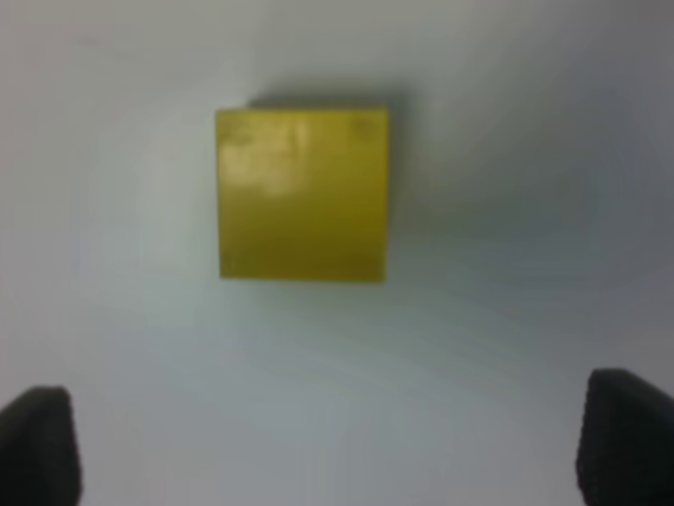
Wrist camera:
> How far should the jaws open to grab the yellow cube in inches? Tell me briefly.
Approximately 1.5 inches.
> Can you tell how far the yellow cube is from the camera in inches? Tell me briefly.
It's about 6.5 inches away.
